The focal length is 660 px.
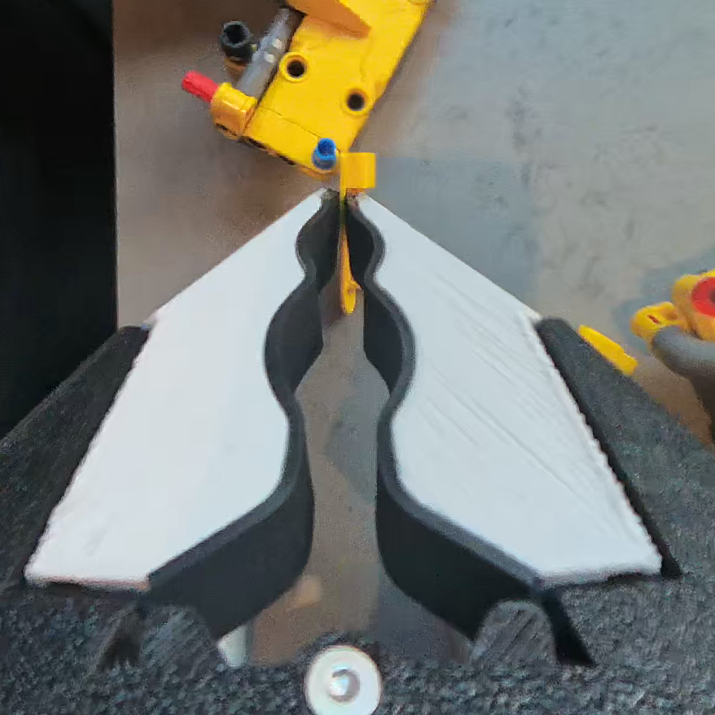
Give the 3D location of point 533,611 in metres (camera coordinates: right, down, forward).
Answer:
(0.016, 0.022, 0.064)

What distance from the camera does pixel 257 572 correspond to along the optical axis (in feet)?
0.241

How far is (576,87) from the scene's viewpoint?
0.157 metres

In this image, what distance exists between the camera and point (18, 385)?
0.658 feet

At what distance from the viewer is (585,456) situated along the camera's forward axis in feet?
0.259

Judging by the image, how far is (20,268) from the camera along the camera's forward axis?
0.647 feet

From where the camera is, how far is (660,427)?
0.271 feet

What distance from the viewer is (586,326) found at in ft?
0.511

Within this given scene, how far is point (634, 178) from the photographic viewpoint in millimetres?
155

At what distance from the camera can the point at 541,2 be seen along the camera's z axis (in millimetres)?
159
